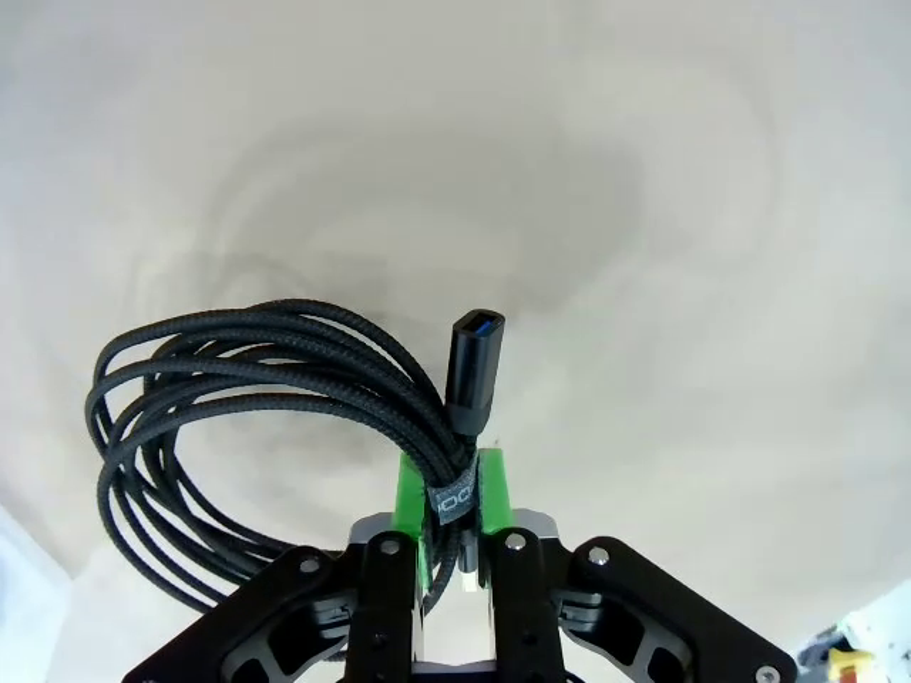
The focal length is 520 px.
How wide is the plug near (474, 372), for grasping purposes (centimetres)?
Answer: 1.2 cm
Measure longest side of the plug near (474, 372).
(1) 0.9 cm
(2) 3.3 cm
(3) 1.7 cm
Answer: 2
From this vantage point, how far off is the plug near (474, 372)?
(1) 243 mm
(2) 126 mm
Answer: 2
